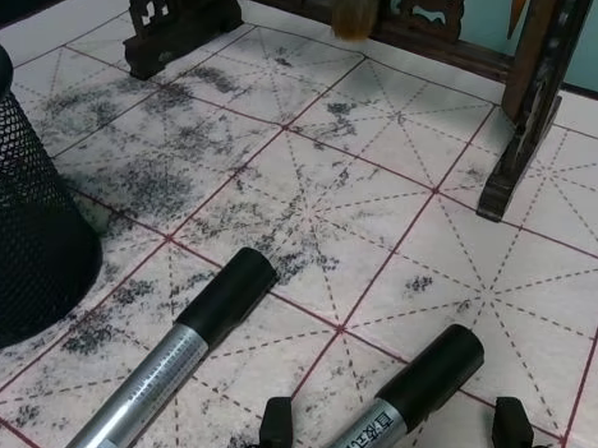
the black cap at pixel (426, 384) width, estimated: 19 millimeters
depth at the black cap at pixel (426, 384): 188 millimeters
